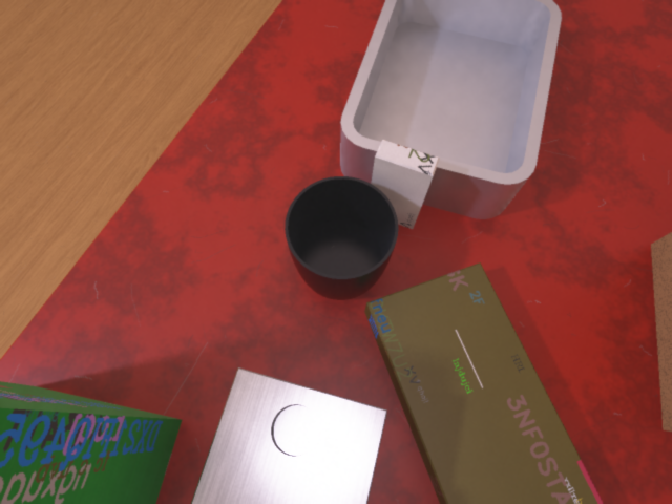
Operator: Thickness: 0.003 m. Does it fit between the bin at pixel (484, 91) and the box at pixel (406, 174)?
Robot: yes
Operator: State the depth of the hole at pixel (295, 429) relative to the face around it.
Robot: approximately 0.009 m
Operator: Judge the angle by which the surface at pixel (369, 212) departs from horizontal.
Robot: approximately 86°
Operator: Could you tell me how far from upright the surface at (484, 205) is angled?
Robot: approximately 0°
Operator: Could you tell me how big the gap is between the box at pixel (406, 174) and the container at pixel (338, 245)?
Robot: approximately 0.007 m
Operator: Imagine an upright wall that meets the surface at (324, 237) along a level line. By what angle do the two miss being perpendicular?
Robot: approximately 0°
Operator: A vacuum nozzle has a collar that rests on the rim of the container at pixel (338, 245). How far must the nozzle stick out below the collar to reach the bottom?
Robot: approximately 0.044 m
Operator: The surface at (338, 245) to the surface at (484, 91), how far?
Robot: approximately 0.154 m
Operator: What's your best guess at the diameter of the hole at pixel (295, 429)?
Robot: approximately 0.019 m
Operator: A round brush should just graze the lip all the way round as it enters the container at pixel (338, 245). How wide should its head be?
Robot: approximately 0.054 m
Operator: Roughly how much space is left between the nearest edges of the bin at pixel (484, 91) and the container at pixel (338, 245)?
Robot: approximately 0.024 m
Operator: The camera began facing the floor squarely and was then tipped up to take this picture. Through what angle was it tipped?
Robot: approximately 22°
